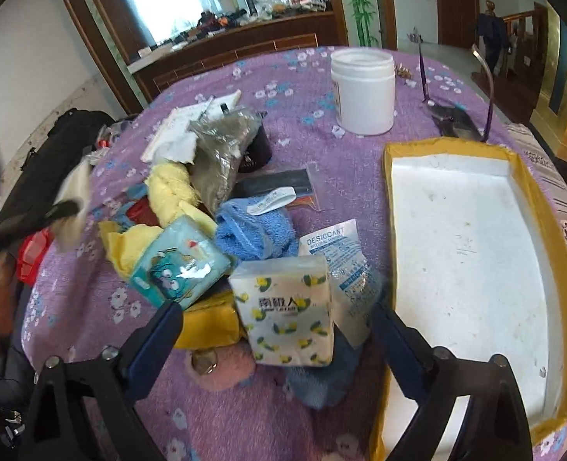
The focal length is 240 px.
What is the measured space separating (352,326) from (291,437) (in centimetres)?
9.7

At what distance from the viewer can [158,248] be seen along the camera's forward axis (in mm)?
167

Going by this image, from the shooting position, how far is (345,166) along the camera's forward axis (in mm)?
264

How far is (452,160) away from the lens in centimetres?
21.4

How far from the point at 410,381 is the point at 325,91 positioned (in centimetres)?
45.0

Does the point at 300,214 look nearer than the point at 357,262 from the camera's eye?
No

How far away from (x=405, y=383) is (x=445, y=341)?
0.11m

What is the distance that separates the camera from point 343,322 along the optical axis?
15.0 centimetres

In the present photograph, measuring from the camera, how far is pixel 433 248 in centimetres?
18.5

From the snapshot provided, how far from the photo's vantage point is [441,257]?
17.9cm

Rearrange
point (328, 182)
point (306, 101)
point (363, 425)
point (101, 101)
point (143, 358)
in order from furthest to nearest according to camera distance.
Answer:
1. point (101, 101)
2. point (306, 101)
3. point (328, 182)
4. point (363, 425)
5. point (143, 358)

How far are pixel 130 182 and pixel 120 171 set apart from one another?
0.256 ft

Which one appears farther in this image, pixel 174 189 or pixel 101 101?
pixel 101 101

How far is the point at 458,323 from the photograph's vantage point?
0.472ft

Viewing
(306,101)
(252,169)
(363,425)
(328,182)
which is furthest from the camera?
(306,101)

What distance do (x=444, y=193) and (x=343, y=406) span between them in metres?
0.22

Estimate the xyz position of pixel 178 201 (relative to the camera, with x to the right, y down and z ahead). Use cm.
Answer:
(-9.8, -2.8, 20.7)

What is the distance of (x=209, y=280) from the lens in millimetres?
163

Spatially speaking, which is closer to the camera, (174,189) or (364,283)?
(364,283)

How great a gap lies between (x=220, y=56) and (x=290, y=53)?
69.9 centimetres

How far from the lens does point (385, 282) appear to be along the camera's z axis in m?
0.17

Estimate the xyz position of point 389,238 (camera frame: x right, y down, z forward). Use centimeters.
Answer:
(9.7, 0.7, 20.4)

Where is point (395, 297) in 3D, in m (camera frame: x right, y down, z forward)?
(0.073, 0.043, 0.139)
